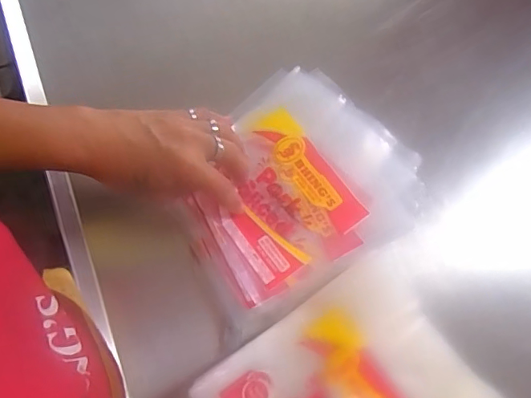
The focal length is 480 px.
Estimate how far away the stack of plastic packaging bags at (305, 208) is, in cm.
42.4
